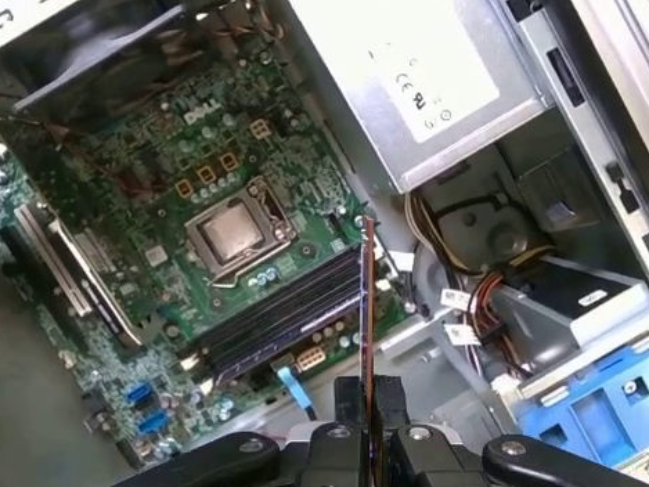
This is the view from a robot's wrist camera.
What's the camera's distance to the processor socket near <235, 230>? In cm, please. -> ~38.6 centimetres
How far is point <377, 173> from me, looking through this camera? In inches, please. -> ~11.3 inches
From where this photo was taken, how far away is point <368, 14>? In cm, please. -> ~24.1 centimetres
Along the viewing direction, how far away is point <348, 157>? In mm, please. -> ~390 millimetres
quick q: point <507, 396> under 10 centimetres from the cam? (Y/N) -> N
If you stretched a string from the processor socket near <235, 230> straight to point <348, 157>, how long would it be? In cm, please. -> ~9.5 centimetres
